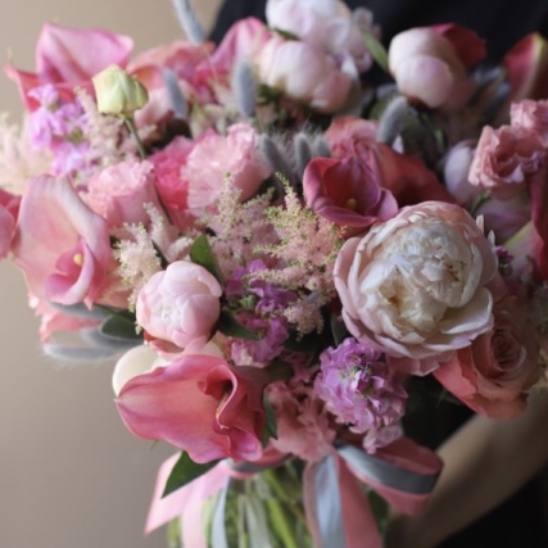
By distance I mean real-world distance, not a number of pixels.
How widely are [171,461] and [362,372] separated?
257 mm

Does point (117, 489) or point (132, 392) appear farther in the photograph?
point (117, 489)

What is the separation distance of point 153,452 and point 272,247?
0.67 metres

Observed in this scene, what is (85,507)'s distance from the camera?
1095 mm

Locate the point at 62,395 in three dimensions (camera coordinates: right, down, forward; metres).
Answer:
(-0.26, 0.15, 1.07)

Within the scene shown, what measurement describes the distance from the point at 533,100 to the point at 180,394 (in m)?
0.34

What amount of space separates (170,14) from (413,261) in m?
0.74

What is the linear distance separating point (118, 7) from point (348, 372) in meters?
0.72

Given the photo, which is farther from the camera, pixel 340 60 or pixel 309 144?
pixel 340 60

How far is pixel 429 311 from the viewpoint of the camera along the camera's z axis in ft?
1.45

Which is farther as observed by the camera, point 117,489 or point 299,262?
point 117,489

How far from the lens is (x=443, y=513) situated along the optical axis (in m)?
0.77

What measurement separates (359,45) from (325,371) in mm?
302

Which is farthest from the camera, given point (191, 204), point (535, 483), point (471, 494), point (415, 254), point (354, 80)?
point (535, 483)

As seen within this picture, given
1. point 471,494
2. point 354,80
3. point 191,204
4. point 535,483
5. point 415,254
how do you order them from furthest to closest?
1. point 535,483
2. point 471,494
3. point 354,80
4. point 191,204
5. point 415,254

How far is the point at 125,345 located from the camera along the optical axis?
60 centimetres

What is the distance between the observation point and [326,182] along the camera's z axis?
49 centimetres

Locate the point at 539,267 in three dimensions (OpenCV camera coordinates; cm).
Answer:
(17, 0, 53)

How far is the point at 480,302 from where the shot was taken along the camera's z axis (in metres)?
0.45

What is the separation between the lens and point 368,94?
670 millimetres

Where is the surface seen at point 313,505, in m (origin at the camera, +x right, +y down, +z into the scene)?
(0.03, 0.18, 0.67)

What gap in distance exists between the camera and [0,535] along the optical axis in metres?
1.06

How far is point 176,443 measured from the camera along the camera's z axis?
0.46 metres
